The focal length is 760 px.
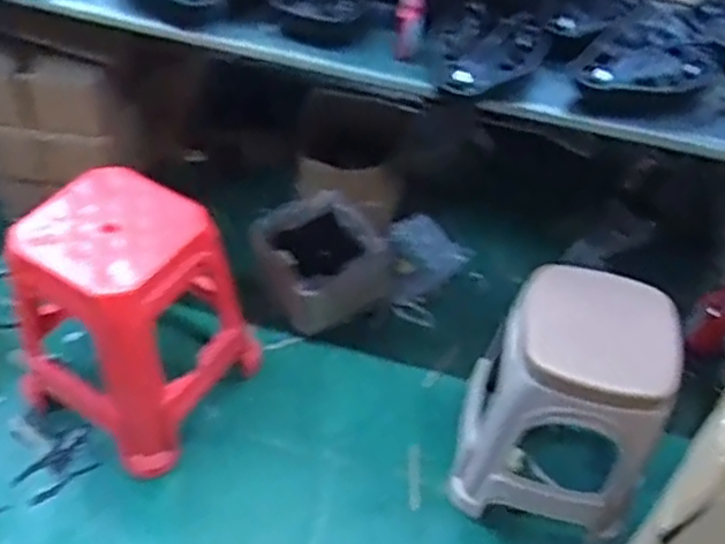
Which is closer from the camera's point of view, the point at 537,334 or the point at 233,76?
the point at 537,334

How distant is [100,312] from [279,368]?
1.768 feet

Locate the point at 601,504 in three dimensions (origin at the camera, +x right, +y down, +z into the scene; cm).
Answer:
(46.5, 45.3, 147.5)

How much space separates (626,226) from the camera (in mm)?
2389

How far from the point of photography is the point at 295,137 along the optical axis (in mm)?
2376

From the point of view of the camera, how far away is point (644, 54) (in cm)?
143.1

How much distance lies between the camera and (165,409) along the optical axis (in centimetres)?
159.8

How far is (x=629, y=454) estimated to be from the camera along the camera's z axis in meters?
1.403

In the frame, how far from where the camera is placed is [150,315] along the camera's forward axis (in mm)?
1458

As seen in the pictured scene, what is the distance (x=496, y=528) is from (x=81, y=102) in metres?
1.416

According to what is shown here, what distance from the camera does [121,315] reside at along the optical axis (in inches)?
55.63

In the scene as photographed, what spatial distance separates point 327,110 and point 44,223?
1076 millimetres

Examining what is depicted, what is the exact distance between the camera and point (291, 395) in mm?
1785

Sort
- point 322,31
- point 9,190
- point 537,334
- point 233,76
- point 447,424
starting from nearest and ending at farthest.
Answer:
point 537,334 → point 322,31 → point 447,424 → point 9,190 → point 233,76

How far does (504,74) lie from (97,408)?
1070mm

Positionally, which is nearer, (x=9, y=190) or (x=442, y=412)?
(x=442, y=412)

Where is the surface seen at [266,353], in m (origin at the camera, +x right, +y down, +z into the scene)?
(-0.233, 0.198, 1.854)

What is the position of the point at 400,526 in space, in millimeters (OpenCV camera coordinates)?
(83, 557, 1663)

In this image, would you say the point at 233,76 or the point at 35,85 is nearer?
the point at 35,85

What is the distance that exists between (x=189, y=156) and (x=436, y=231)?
870mm

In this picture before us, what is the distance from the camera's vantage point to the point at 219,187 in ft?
8.287

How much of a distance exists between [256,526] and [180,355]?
1.684 feet

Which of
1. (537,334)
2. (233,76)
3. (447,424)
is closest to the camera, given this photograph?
(537,334)
